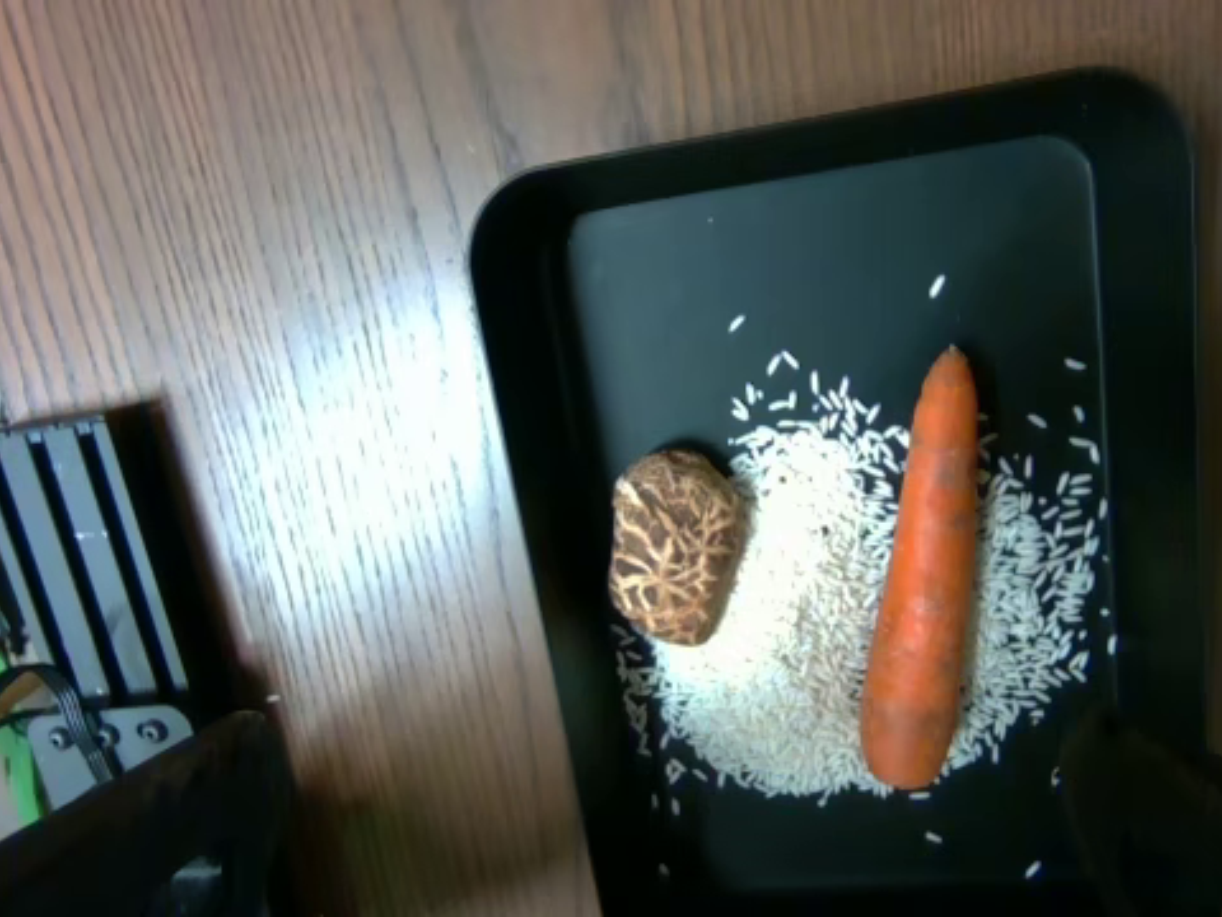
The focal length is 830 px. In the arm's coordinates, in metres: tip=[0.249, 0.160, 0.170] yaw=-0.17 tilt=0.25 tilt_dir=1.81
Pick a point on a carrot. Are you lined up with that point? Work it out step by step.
Carrot: at (915, 658)
Going straight down, the gripper lands at: (730, 444)
Error right in the image ≈ 0.058 m
Error up in the image ≈ -0.059 m
Image right, in the arm's axes = (cos(yaw), sin(yaw)) = (cos(-0.17), sin(-0.17)) = (0.986, -0.169)
Image up, in the arm's axes = (-sin(yaw), cos(yaw)) = (0.169, 0.986)
Move = error right × image right + error up × image up = 0.058 × (0.986, -0.169) + (-0.059) × (0.169, 0.986) = (0.047, -0.068) m
New position = tip + move = (0.249, 0.160) + (0.047, -0.068) = (0.296, 0.092) m
Distance to move = √(0.047² + (-0.068)²) = 0.083 m
Lined up (within 0.02 m)? 0.083 ≥ 0.02, so no
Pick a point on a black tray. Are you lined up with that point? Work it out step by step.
Black tray: at (1006, 187)
Going straight down, the gripper lands at: (730, 444)
Error right in the image ≈ 0.078 m
Error up in the image ≈ 0.079 m
Image right, in the arm's axes = (cos(yaw), sin(yaw)) = (cos(-0.17), sin(-0.17)) = (0.986, -0.169)
Image up, in the arm's axes = (-sin(yaw), cos(yaw)) = (0.169, 0.986)
Move = error right × image right + error up × image up = 0.078 × (0.986, -0.169) + 0.079 × (0.169, 0.986) = (0.090, 0.065) m
New position = tip + move = (0.249, 0.160) + (0.090, 0.065) = (0.339, 0.225) m
Distance to move = √(0.090² + 0.065²) = 0.111 m
Lined up (within 0.02 m)? 0.111 ≥ 0.02, so no
